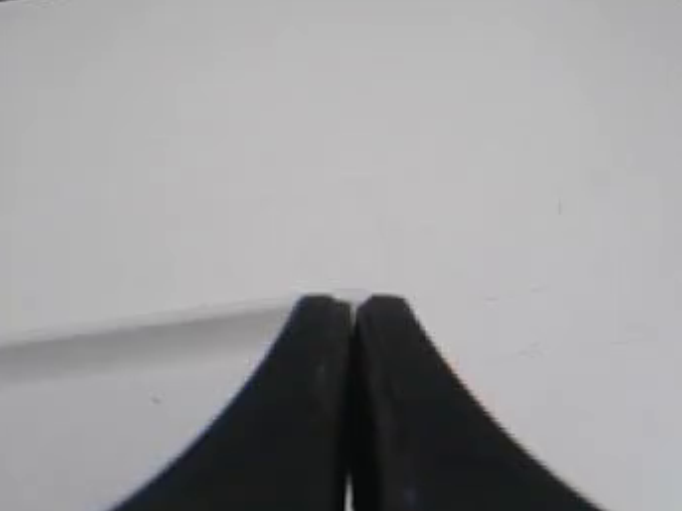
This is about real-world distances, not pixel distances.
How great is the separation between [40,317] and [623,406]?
23.4 centimetres

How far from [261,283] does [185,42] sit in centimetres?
24.1

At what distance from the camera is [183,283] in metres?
0.421

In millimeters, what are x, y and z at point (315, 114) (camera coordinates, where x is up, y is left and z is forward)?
(75, 14, 515)

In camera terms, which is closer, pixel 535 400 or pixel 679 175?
pixel 535 400

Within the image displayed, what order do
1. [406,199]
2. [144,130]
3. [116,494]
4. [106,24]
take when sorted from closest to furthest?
[116,494], [406,199], [144,130], [106,24]

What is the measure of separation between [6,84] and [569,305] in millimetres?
371

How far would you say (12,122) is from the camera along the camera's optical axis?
545 millimetres

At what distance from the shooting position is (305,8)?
24.25 inches

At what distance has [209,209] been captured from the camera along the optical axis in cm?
45.8

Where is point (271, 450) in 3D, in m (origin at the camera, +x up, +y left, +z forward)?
(-0.016, 0.006, 0.082)

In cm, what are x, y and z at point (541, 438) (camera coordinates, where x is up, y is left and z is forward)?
(-6.0, -6.7, 33.8)

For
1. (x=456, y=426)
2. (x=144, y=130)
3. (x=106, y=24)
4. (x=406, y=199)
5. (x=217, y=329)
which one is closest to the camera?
(x=456, y=426)

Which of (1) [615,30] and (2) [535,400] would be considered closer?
(2) [535,400]

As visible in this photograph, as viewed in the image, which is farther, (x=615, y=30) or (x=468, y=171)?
(x=615, y=30)

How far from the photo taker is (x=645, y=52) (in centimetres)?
52.3

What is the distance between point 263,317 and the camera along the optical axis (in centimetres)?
39.4

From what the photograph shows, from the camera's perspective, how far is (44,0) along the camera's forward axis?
2.208 feet

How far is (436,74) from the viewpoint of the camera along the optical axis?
53.0 cm

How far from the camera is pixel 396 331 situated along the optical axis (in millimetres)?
107

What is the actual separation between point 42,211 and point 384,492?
424 mm

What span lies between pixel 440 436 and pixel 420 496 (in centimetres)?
1.1

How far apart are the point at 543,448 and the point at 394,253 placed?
11.5cm
